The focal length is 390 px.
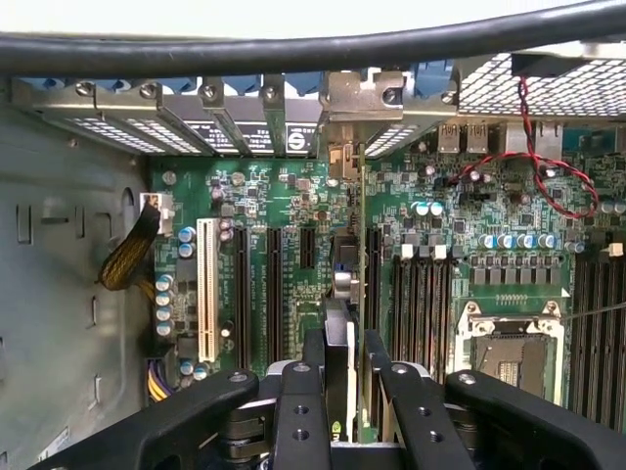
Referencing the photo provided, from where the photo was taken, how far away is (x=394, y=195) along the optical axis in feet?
0.808

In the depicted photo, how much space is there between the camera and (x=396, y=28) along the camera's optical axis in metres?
0.089

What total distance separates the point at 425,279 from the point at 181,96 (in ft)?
0.597

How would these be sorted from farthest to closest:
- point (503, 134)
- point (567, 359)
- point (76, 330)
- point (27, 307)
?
point (567, 359), point (503, 134), point (76, 330), point (27, 307)

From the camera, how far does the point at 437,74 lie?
11.9cm

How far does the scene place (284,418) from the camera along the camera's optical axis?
0.272 ft

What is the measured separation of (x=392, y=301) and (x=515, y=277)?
0.081 meters

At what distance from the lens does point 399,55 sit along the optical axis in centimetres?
8.8

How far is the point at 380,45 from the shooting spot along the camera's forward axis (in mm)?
87

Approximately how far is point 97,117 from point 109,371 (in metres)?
0.131

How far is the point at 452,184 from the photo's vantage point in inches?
9.08

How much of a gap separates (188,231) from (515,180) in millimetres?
212

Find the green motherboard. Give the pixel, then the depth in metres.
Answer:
(294, 196), 0.243 metres

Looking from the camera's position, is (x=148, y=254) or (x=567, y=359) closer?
(x=148, y=254)

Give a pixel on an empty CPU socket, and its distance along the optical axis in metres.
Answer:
(510, 361), 0.256 metres

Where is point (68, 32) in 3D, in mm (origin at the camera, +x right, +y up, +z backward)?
(-54, 46, -84)

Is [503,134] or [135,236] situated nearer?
[135,236]

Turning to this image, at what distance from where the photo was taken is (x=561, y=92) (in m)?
0.167

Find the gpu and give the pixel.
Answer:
(343, 288)

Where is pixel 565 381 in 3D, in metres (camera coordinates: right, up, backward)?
(0.175, -0.098, -0.262)
